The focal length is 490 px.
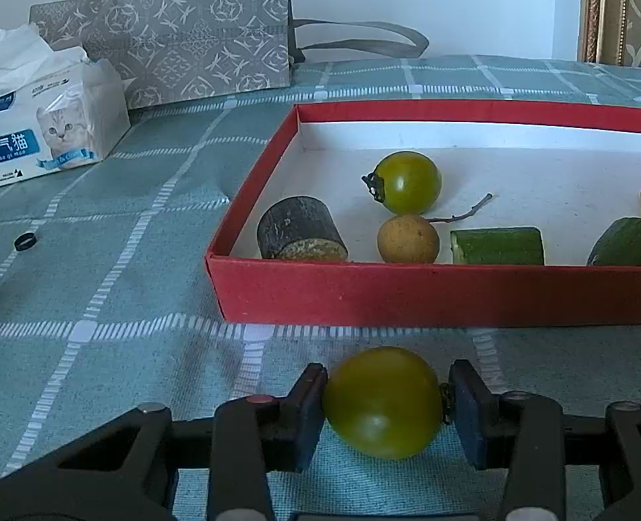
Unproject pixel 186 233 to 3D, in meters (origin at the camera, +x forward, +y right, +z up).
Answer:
(0.272, -0.076, 0.015)

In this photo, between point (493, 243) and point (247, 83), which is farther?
point (247, 83)

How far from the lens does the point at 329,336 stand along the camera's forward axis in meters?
0.197

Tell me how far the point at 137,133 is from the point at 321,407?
15.24 inches

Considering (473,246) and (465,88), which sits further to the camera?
(465,88)

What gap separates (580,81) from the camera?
1.600 feet

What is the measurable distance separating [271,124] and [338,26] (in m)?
0.217

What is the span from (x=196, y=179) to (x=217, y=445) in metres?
0.269

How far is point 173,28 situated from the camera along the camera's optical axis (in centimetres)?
45.0

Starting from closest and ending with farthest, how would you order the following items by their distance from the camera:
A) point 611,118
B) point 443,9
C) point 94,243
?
1. point 94,243
2. point 611,118
3. point 443,9

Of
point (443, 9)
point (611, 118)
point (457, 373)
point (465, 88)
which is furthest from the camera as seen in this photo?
point (443, 9)

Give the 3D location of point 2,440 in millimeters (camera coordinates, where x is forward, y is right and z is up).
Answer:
(162, -132, -71)

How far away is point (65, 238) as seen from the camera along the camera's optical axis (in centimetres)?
28.7

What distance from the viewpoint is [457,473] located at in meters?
0.138

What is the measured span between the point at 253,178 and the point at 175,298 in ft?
0.237

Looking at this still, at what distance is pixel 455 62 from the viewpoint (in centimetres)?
54.9

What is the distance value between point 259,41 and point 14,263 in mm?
323

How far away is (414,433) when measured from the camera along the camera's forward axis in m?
0.126

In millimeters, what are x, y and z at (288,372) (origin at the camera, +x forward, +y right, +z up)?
(183, -13, -42)

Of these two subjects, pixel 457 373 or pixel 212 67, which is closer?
pixel 457 373

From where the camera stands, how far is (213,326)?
0.207m

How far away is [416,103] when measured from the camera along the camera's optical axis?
1.076 ft

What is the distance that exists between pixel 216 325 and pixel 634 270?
17.0 cm
